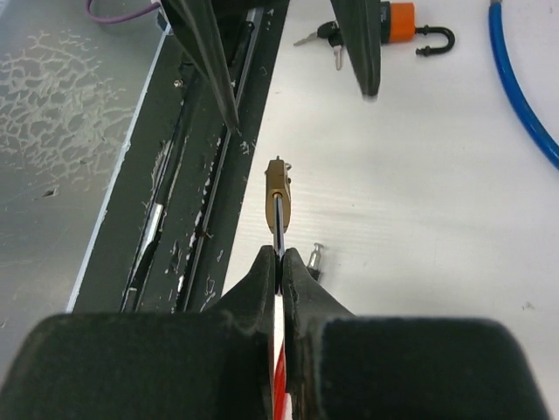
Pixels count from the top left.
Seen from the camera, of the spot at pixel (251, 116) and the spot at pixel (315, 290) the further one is the spot at pixel (251, 116).
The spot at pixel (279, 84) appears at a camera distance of 0.399 metres.
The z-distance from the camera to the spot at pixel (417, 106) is 0.351 metres.
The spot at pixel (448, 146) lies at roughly 0.331 metres from the camera.
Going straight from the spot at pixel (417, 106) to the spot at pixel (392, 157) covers 0.064 metres.
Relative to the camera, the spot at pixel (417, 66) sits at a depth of 0.366 metres.
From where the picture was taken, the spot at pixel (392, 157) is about 0.340 metres away.
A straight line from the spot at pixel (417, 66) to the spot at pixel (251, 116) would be 0.190 metres long.
